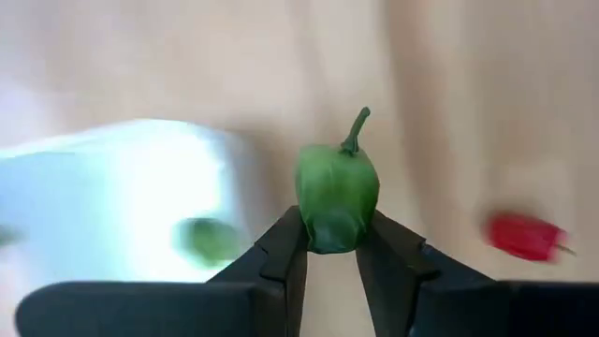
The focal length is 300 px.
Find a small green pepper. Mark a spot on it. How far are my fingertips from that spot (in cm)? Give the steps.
Where the fingertips would meet: pixel (330, 224), depth ~ 11.0 cm
Small green pepper: pixel (338, 185), depth ~ 8.6 cm
Forward = object depth - fingertip depth = 8.6 - 11.0 = -2.4 cm
Right of the fingertips ~ 0.0 cm
Down from the fingertips ~ -1.5 cm
Distance = sqrt(forward**2 + right**2 + down**2) = sqrt((-2.4)**2 + 0.0**2 + (-1.5)**2) = 2.8 cm
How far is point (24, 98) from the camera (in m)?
0.206
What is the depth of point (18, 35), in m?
0.199
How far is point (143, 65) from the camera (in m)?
0.193
